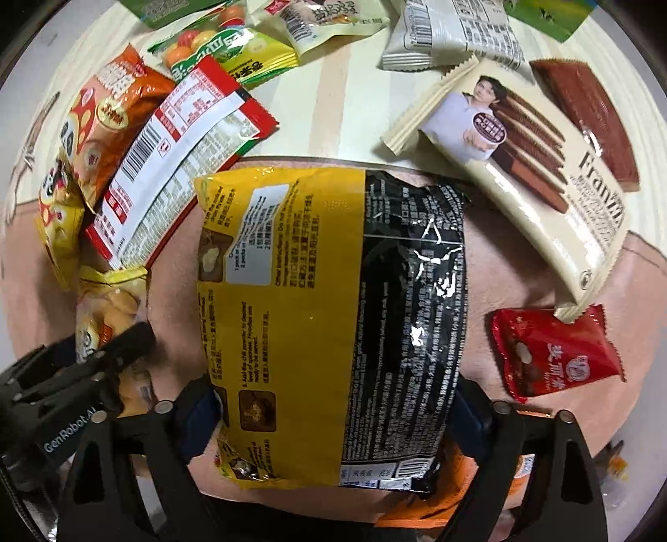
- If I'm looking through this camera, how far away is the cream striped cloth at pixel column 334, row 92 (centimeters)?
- 9.3 centimeters
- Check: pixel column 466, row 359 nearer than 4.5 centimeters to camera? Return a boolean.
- false
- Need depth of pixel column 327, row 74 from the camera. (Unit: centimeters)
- 9.2 centimeters
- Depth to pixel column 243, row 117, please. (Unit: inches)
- 3.9 inches
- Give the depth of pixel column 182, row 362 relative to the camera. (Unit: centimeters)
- 12.5 centimeters
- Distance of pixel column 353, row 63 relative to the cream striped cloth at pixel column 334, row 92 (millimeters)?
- 22 millimeters
